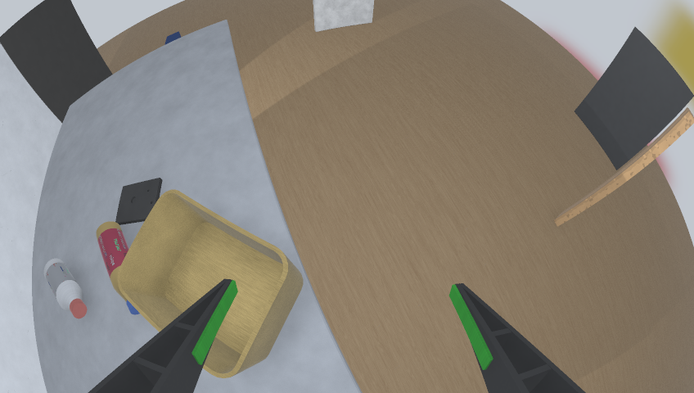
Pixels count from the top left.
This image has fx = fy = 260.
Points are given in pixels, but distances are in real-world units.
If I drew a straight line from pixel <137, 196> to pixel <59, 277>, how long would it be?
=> Roughly 210 millimetres.
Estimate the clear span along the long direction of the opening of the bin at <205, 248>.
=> Roughly 161 millimetres.
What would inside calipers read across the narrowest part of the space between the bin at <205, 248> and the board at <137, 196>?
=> Roughly 76 millimetres.
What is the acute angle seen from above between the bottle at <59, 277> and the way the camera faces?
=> Roughly 71°.
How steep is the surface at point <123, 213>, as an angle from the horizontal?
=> Roughly 0°.
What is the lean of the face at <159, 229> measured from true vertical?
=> Roughly 0°.
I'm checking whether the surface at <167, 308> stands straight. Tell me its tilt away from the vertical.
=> Roughly 0°.
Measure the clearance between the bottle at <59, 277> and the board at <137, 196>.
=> Roughly 131 millimetres.
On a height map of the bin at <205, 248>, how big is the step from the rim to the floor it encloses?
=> Roughly 86 millimetres.
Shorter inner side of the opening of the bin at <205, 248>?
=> Roughly 121 millimetres.
